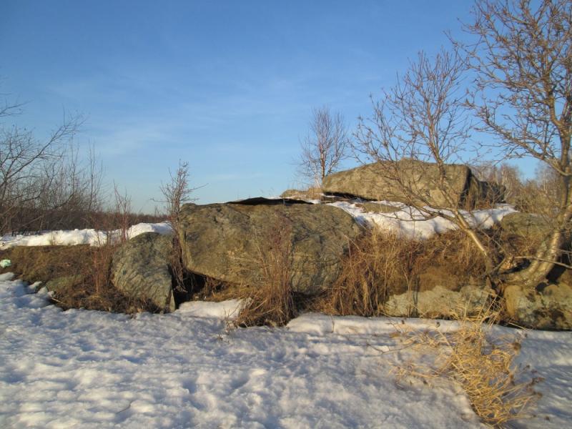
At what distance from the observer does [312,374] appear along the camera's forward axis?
3301 millimetres

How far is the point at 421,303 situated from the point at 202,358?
291 cm

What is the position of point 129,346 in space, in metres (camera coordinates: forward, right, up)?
(3.91, -1.62, -1.37)

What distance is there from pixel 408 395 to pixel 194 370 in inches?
71.0

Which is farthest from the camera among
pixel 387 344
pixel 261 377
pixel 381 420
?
pixel 387 344

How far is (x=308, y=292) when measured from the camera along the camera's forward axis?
500 centimetres

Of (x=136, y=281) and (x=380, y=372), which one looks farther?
(x=136, y=281)

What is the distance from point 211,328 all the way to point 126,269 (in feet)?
5.90

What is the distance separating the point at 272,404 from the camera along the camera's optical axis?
2.82 meters

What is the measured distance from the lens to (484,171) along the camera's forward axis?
213 inches

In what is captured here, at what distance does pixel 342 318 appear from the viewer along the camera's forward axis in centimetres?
461

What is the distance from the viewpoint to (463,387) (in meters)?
2.92

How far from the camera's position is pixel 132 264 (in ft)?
18.0

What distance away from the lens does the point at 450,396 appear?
2.96 m

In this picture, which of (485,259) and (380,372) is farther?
(485,259)

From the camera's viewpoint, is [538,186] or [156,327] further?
[538,186]

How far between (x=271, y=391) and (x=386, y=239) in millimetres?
3075

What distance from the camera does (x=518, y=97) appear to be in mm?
4598

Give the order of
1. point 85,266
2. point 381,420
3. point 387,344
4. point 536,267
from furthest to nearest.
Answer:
point 85,266
point 536,267
point 387,344
point 381,420

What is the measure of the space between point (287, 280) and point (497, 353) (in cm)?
245

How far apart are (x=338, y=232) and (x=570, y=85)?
10.8 feet

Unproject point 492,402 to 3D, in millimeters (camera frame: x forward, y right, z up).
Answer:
(2705, 1477, -1344)

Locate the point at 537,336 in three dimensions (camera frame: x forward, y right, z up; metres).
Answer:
(4.30, 2.86, -1.39)
